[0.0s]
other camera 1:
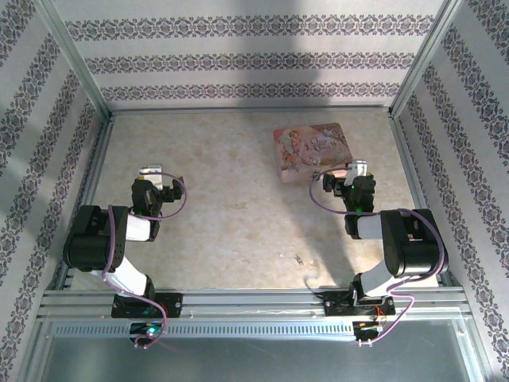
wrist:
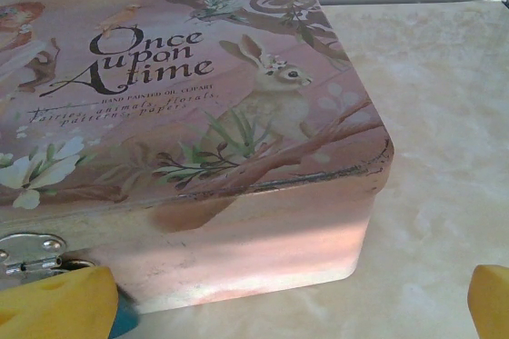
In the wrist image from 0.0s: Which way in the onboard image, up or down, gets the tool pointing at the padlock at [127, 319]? down
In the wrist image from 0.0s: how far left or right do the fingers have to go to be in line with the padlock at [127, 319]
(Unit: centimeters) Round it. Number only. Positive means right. -7
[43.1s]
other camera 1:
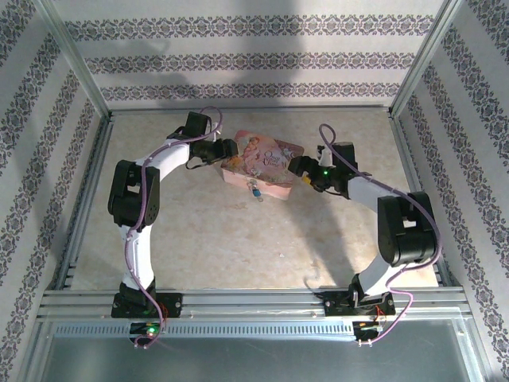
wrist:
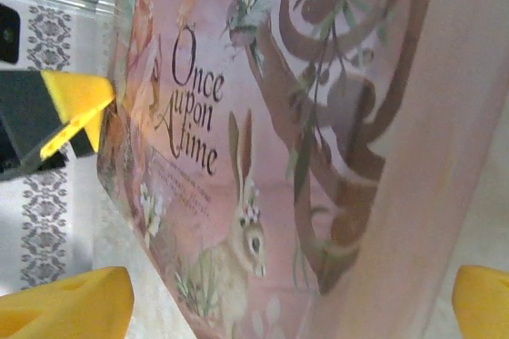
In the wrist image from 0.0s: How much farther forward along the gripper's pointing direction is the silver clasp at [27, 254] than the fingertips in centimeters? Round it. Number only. 2
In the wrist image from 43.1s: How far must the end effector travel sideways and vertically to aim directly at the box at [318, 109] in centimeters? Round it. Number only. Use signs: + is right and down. [1, -4]
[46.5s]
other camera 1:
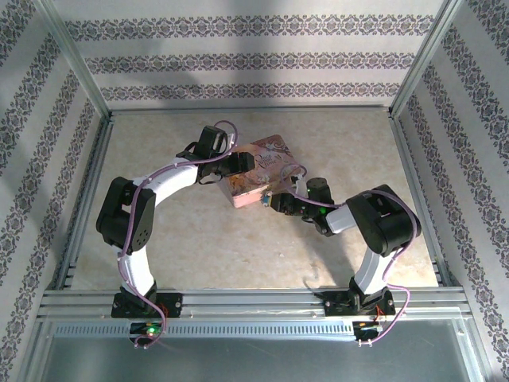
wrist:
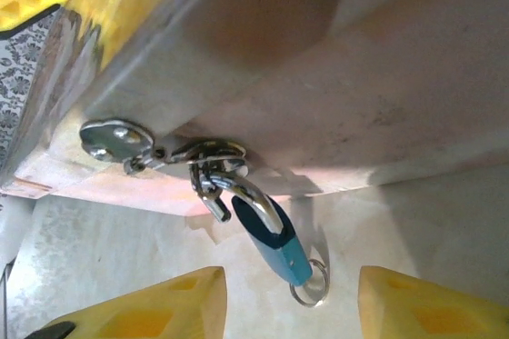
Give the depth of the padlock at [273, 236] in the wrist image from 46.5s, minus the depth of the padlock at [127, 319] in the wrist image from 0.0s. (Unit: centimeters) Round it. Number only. -6
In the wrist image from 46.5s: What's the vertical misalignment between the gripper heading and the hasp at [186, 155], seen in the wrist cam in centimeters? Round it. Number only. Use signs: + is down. -4
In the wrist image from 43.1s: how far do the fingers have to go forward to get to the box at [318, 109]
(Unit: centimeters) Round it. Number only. 2
